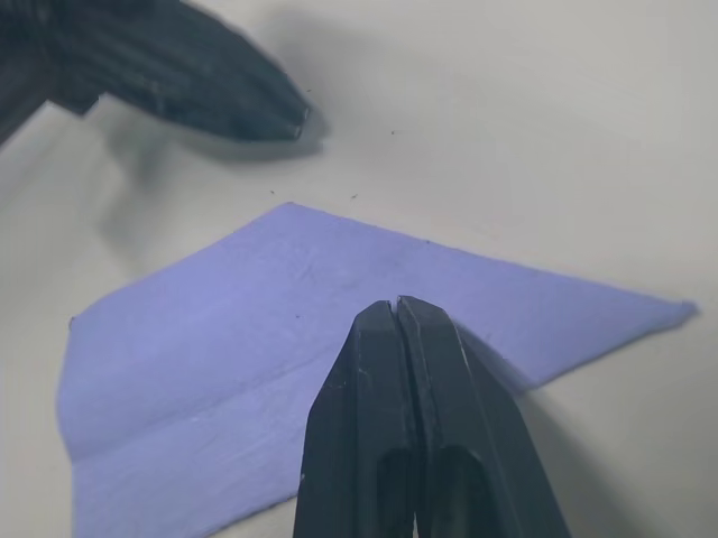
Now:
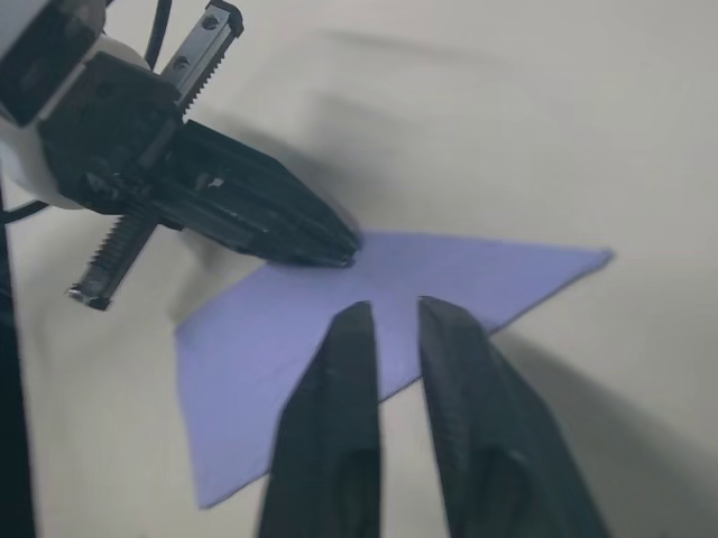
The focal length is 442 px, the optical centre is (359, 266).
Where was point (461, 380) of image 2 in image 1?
on the gripper
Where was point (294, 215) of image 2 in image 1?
moved
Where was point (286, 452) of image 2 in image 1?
on the gripper
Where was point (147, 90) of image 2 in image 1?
out of view
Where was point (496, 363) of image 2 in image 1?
on the gripper
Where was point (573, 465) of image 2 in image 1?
on the gripper
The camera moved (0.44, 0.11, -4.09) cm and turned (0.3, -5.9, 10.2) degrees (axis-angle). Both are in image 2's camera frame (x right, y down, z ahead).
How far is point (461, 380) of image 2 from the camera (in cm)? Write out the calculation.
Match in image 1: it moves with the camera, so can't triangulate
Depth by eye ≈ 6.7 cm
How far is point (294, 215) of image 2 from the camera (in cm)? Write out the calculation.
Match in image 1: it moved, so can't triangulate
Depth by eye ≈ 14.5 cm
